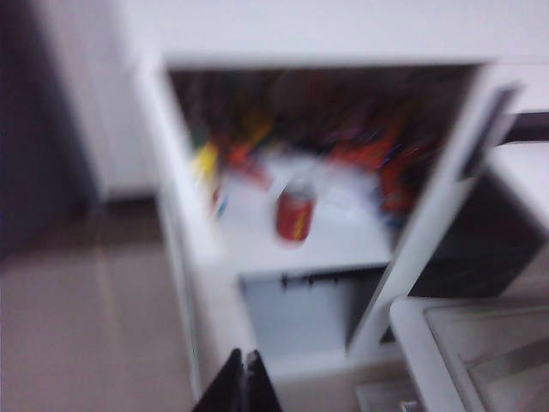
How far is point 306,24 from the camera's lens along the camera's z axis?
0.384 meters

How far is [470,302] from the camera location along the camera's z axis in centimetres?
79.3

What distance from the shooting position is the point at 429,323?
0.760 meters

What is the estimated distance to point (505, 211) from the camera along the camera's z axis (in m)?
0.653

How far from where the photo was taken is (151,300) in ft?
3.777

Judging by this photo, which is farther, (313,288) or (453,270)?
(313,288)

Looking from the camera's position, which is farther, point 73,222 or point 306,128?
point 73,222

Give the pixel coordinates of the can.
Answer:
(295, 215)

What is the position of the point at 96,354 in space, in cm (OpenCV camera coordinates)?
(-48.8, 39.0, 103.2)

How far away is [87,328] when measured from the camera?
1.078m

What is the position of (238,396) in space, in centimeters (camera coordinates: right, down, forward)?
(-0.9, 3.9, 8.2)

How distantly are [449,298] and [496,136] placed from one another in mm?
398

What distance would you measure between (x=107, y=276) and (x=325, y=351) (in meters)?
0.688

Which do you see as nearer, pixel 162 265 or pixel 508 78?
pixel 508 78

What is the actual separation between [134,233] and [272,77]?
738 millimetres

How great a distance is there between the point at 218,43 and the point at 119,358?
0.929 metres

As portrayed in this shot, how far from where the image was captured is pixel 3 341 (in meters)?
1.034

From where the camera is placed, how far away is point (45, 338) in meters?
1.050
